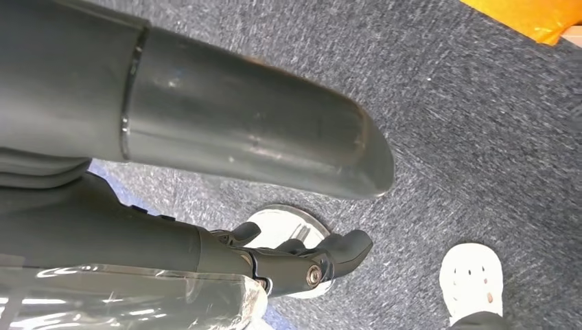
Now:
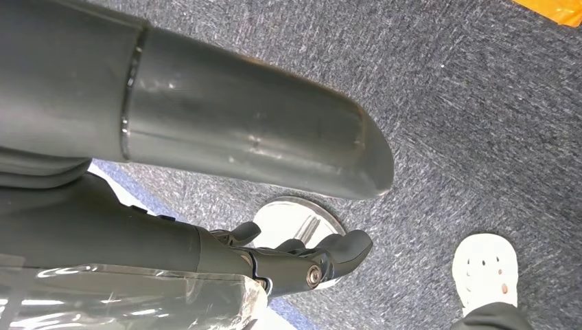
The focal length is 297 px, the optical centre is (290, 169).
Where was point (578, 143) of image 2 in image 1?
[557, 155]
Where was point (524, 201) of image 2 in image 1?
[507, 212]
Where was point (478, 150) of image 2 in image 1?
[463, 161]
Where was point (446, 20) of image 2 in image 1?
[432, 35]
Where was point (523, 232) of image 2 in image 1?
[507, 241]
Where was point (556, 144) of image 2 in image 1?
[537, 156]
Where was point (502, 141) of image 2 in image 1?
[486, 153]
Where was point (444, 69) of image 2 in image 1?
[430, 82]
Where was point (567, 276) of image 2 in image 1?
[549, 285]
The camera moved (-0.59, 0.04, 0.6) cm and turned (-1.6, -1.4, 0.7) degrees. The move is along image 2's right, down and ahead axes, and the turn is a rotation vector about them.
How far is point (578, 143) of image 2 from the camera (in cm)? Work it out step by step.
Same point in image 1: (557, 155)
Lens distortion: small
Corrected for the turn = (557, 155) rotated by (1.6, 1.4, -0.7) degrees = (571, 143)
Disparity in x = 571 - 578 = -7 px, too small to triangulate
Estimated depth ≈ 50.4 cm
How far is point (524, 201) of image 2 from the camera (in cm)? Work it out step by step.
Same point in image 1: (507, 212)
Lens distortion: small
Corrected for the turn = (507, 212) rotated by (1.6, 1.4, -0.7) degrees = (518, 202)
Disparity in x = 518 - 524 = -6 px, too small to triangulate
Estimated depth ≈ 57.8 cm
